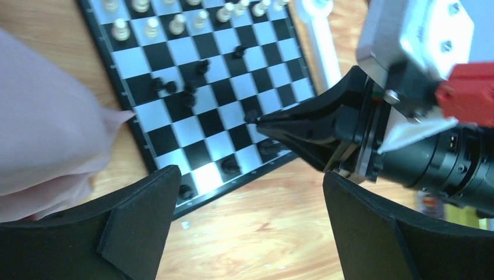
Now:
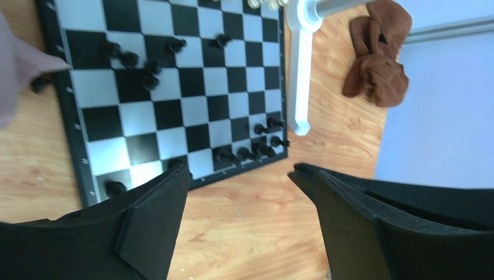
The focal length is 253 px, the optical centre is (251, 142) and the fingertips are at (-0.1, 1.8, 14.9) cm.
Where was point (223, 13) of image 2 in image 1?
[235, 28]
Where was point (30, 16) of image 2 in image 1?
[102, 78]
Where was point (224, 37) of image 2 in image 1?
[240, 48]
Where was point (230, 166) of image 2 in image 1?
[276, 157]
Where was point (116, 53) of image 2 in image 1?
[161, 86]
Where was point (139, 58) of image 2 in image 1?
[178, 84]
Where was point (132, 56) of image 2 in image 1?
[173, 84]
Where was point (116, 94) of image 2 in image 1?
[168, 116]
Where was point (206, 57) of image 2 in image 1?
[230, 68]
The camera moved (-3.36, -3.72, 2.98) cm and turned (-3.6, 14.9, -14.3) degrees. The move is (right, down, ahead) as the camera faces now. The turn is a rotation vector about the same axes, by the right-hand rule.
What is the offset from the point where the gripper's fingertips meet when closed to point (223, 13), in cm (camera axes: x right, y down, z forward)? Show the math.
Match in image 1: (235, 28)
Lens distortion: small
Without the rotation = (235, 28) rotated by (3.6, -14.9, 14.3) degrees = (199, -5)
Parallax in x = 199 - 223 = -24 px
Pixels from centre = 199 - 251 = -52 px
Depth = (focal length * move right - pixels from centre * move ahead) / parallax = (253 * (-3.36) - (-52) * 2.98) / (-24) = (-850.08 - (-154.96)) / (-24) = -695.12 / (-24) = 29.0 cm
Right of the camera: about -3.3 cm
Down from the camera: about -15.0 cm
From the fingertips = (right, down, depth) - fingertips = (-3.3, -15.0, 29.0) - (-0.1, 1.8, 14.9) = (-3.2, -16.8, 14.1) cm
Would the fingertips close on that exact spot? no
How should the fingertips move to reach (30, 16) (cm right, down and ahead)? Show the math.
Match in image 1: (102, 78)
Lens distortion: small
Without the rotation = (102, 78) rotated by (3.6, -14.9, 14.3) degrees = (20, -8)
Parallax in y = -8 - 16 = -24 px
Pixels from centre = -8 - 142 = -150 px
Depth = (focal length * move down - pixels from centre * move ahead) / parallax = (253 * (-3.72) - (-150) * 2.98) / (-24) = (-941.16 - (-447)) / (-24) = -494.16 / (-24) = 20.6 cm
Right of the camera: about -18.3 cm
Down from the camera: about -10.4 cm
From the fingertips = (right, down, depth) - fingertips = (-18.3, -10.4, 20.6) - (-0.1, 1.8, 14.9) = (-18.2, -12.2, 5.7) cm
Would the fingertips close on that exact spot? no
